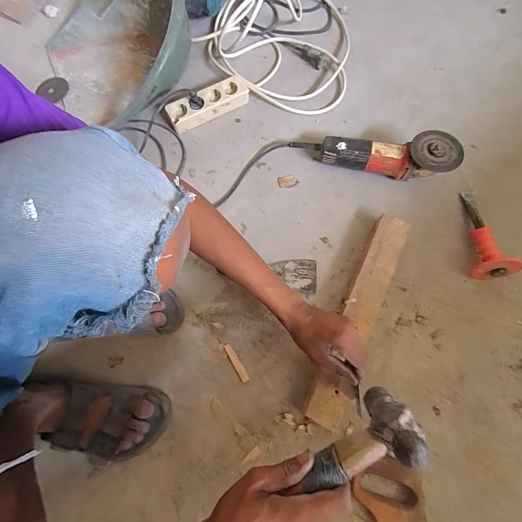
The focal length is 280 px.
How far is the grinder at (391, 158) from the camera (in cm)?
59.9
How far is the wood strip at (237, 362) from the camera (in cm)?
51.6
